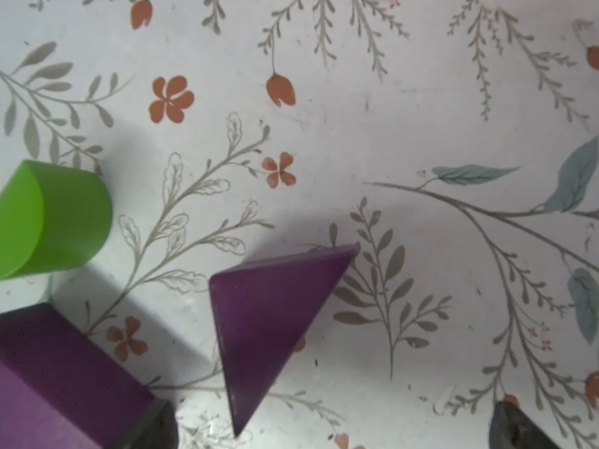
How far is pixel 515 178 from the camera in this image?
123 mm

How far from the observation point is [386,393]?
0.13m

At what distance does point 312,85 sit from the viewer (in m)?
0.13

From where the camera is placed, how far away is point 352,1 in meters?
0.13

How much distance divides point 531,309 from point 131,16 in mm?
171

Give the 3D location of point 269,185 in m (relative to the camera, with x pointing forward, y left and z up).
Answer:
(0.134, 0.010, 0.013)

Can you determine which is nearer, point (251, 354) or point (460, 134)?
point (251, 354)

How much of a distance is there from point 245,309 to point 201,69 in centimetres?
8.3

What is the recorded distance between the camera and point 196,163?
0.450 ft

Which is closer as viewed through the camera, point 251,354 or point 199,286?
point 251,354

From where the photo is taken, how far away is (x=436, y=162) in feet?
0.42

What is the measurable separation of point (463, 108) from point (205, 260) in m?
0.10

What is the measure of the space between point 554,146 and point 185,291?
5.38 inches

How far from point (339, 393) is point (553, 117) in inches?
4.53

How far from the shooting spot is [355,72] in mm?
131

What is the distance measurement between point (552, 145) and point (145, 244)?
146 millimetres

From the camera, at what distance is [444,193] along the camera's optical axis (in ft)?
0.41

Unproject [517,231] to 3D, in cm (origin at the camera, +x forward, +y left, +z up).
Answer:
(12.3, -7.5, -0.2)

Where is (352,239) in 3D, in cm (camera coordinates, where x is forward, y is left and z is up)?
(13.0, -1.9, -0.4)

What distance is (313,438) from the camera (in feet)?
0.43
